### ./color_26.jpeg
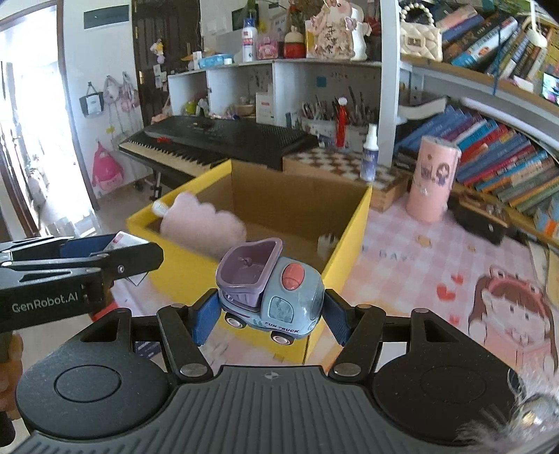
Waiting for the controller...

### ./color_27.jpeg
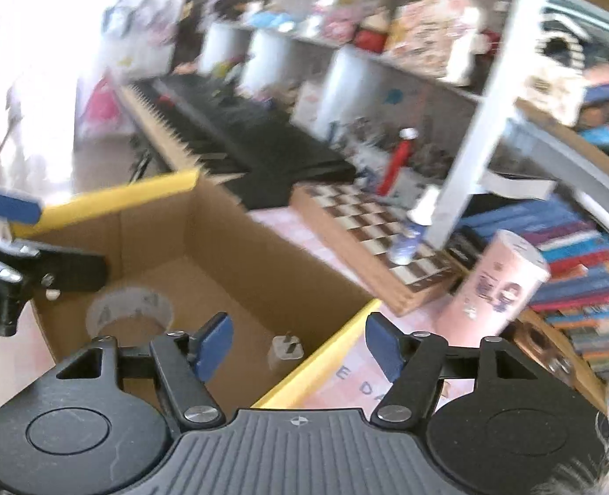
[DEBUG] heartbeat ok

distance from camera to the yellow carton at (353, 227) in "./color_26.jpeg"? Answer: Approximately 0.271 meters
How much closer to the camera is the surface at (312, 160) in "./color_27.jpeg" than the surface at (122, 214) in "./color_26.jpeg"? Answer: 1.397 meters
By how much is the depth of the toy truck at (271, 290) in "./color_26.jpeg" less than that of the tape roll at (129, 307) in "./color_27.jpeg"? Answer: 0.176 meters
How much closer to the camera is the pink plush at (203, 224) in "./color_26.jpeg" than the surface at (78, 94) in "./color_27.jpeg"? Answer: 1.477 meters
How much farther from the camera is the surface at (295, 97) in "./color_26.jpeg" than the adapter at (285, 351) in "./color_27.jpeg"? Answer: 0.572 meters
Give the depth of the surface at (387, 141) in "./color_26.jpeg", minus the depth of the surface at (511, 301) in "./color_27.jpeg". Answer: 0.228 meters
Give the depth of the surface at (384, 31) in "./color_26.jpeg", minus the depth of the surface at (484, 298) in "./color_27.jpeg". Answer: 0.058 meters
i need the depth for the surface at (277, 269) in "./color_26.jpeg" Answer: Approximately 0.121 meters
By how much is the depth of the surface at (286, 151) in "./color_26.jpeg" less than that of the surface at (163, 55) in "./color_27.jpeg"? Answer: 1.297 meters
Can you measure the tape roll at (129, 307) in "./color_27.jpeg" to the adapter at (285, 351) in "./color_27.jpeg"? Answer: Approximately 0.161 meters
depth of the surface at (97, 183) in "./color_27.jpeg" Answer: Approximately 1.764 meters
